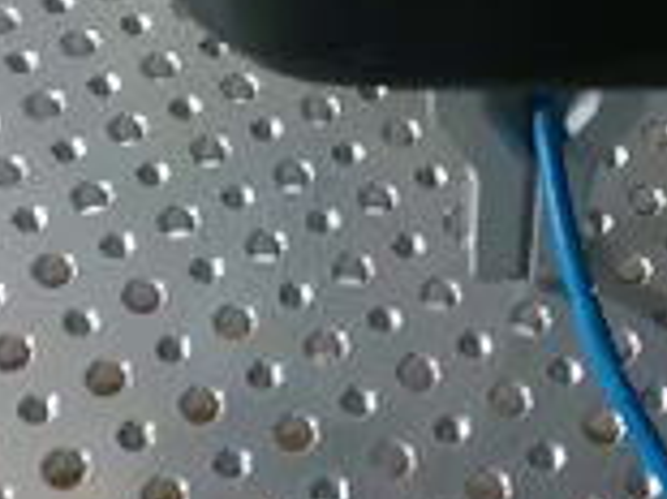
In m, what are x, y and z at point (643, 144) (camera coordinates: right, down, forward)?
(0.075, -0.025, 0.310)

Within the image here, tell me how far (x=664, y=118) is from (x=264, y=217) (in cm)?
10.2

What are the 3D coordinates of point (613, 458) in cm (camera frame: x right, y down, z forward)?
(5.7, 4.3, 26.6)

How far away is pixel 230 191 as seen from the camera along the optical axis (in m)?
0.298

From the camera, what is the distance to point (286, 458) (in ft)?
0.864

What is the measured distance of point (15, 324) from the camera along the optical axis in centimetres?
27.6

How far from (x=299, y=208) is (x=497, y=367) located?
58 mm

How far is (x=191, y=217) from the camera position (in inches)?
11.56

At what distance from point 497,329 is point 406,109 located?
2.42 inches

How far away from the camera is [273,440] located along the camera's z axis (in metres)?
0.265

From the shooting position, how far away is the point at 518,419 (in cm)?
27.0

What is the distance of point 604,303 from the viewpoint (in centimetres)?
28.4

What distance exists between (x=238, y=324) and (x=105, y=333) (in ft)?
0.090

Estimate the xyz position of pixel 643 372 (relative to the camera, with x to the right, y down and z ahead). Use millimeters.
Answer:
(66, 26, 277)

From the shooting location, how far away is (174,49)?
31.7 cm

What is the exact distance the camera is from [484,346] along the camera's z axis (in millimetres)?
280

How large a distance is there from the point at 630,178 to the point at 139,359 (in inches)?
4.74
